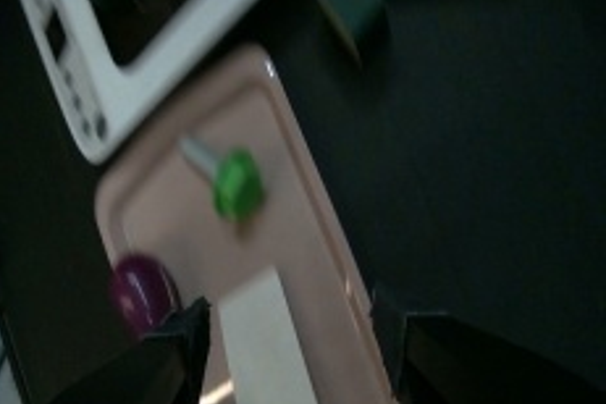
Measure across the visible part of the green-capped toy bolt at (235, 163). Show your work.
True span ≈ 2.5 cm
Edges: (210, 179), (250, 155)
Apparent span = sqrt((250 - 210)^2 + (179 - 155)^2) = 47 px
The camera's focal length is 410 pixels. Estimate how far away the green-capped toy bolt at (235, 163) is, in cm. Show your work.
Depth = focal length * true span / apparent span = 410 * 2.5 / 47 = 21.8 cm
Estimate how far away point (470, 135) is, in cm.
21.7
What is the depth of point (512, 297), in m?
0.210
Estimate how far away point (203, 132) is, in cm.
26.7
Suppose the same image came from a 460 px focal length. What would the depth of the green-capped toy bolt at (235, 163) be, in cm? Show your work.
Depth = focal length * true span / apparent span = 460 * 2.5 / 47 = 24.5 cm
